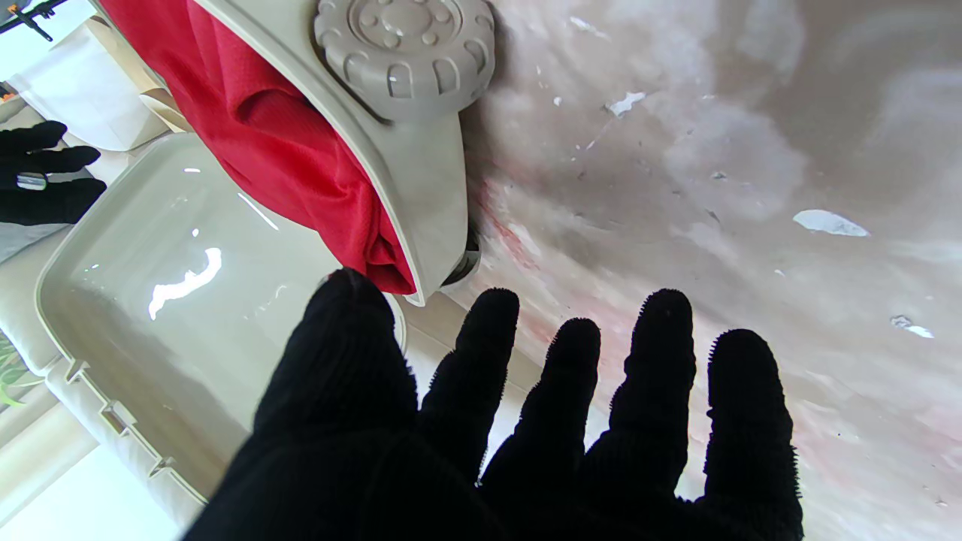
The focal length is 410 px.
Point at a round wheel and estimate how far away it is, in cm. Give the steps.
Position in the image: (406, 52)
Edge pixels: (323, 61), (495, 61)
Apparent size = 495 - 323 = 172 px
True size ≈ 5.4 cm
Distance = focal length × true size / apparent size = 410 × 5.4 / 172 = 12.9 cm
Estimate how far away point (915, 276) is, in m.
0.113
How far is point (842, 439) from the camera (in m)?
0.184
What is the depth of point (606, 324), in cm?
25.1
